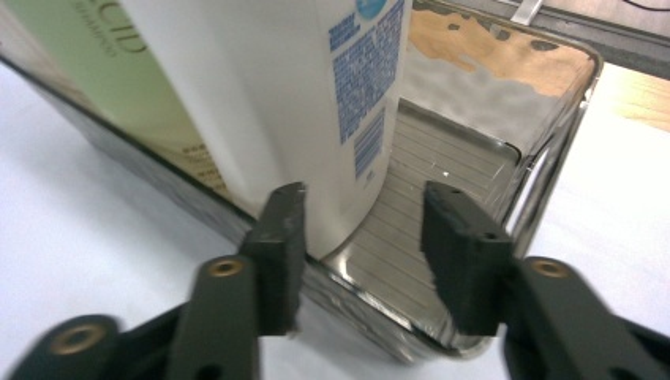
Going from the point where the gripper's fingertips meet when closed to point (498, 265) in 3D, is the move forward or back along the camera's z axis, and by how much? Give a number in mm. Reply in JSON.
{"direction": "back", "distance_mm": 41}

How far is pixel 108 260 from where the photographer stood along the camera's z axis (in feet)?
0.635

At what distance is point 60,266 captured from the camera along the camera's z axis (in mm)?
193

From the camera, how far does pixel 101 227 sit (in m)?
0.204

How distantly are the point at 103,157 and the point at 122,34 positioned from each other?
0.161 m

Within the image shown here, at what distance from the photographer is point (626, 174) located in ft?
0.685

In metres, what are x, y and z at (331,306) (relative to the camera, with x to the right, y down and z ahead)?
(-0.001, 0.053, 0.157)

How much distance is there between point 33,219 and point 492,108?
28.9 cm

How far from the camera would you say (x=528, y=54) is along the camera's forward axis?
17.4 centimetres

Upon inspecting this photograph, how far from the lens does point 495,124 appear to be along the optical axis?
0.708 ft

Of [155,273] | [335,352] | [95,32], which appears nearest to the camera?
[95,32]

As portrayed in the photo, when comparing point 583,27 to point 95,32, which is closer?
point 95,32

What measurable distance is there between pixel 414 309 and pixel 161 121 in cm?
14.6

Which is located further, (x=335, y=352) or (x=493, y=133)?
(x=493, y=133)

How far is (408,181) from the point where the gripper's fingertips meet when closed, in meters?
0.108

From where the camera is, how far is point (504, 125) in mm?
212

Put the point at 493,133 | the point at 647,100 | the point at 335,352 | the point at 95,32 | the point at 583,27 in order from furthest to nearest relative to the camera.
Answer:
the point at 583,27 > the point at 647,100 > the point at 493,133 > the point at 335,352 > the point at 95,32

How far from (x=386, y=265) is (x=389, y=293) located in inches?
0.60

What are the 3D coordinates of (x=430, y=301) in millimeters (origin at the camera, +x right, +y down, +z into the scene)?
(50, 57, 177)

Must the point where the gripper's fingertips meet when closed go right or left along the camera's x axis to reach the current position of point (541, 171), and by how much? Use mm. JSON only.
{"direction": "right", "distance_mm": 74}

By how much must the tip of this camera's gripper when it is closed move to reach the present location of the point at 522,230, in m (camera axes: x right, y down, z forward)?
(0.056, 0.005, 0.005)

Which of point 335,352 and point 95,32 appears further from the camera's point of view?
point 335,352

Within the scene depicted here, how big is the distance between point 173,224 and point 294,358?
0.106 metres

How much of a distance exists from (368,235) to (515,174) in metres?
0.097

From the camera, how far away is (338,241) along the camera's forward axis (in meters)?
0.186

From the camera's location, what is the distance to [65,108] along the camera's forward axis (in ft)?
0.562

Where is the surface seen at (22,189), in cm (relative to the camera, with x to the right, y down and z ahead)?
(-20.2, -0.1, 22.1)
